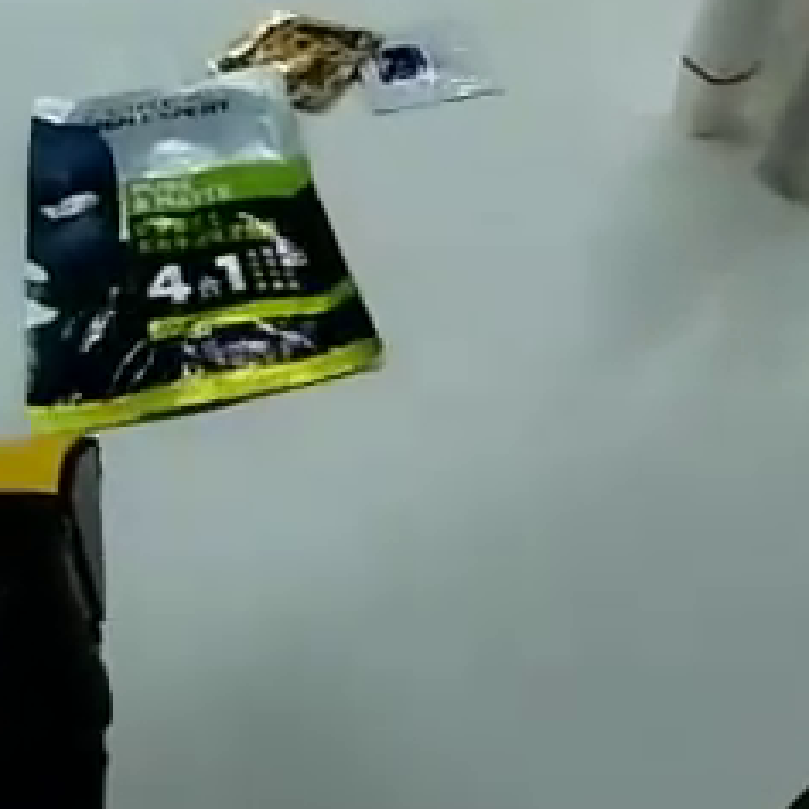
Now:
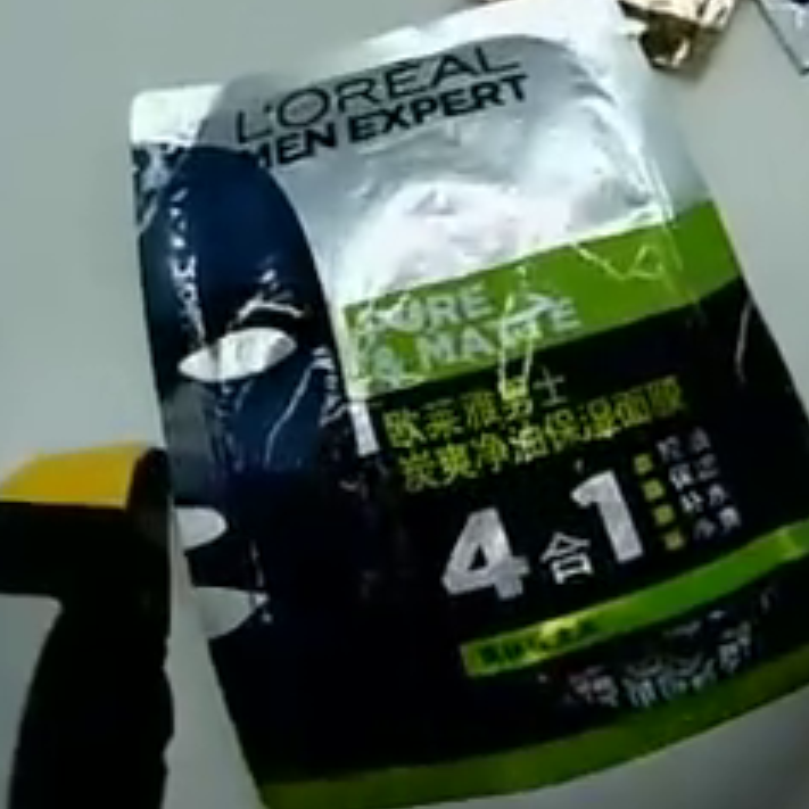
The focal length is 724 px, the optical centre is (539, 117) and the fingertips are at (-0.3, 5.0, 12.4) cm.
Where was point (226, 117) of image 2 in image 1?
[82, 111]
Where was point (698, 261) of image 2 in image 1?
[294, 178]
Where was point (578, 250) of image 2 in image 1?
[240, 168]
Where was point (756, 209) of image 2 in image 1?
[333, 169]
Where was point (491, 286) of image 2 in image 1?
[196, 179]
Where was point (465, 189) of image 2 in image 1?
[193, 146]
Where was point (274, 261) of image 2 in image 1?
[96, 167]
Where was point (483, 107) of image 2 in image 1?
[206, 113]
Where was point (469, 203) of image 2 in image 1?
[193, 151]
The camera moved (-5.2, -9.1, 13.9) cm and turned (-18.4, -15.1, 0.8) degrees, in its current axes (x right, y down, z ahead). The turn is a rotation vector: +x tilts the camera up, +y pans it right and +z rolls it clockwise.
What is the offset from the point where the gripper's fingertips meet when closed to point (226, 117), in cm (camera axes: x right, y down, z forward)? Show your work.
Match in image 1: (82, 111)
Lens distortion: noticeable, but triangulation still works here
Without the rotation = (82, 111) rotated by (18.4, 15.1, -0.8) degrees = (299, -112)
Shift in y = -112 − 117 = -229 px
Pixels from centre = -112 − 117 = -229 px
Depth = (focal length × move down − pixels from centre × move ahead) / shift = (724 × (-9.1) − (-229) × 13.9) / (-229) = (-6588.4 − (-3183.1)) / (-229) = -3405.3 / (-229) = 14.9 cm
Right of the camera ≈ -6.9 cm
Down from the camera ≈ 0.0 cm
From the fingertips = (right, down, depth) − fingertips = (-6.9, 0.0, 14.9) − (-0.3, 5.0, 12.4) = (-6.6, -5.0, 2.5) cm
Between the fingers? no
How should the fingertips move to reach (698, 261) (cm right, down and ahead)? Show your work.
Match in image 1: (294, 178)
Lens distortion: small
Without the rotation = (294, 178) rotated by (18.4, 15.1, -0.8) degrees = (491, -54)
Shift in y = -54 − 261 = -315 px
Pixels from centre = -54 − 117 = -171 px
Depth = (focal length × move down − pixels from centre × move ahead) / shift = (724 × (-9.1) − (-171) × 13.9) / (-315) = (-6588.4 − (-2376.9)) / (-315) = -4211.5 / (-315) = 13.4 cm
Right of the camera = (x − centre x) × depth / focal length = (698 − 539) × 13.4 / 724 = 2.9 cm
Down from the camera = (y − centre y) × depth / focal length = (261 − 117) × 13.4 / 724 = 2.7 cm
From the fingertips = (right, down, depth) − fingertips = (2.9, 2.7, 13.4) − (-0.3, 5.0, 12.4) = (3.2, -2.3, 1.0) cm
Between the fingers? no
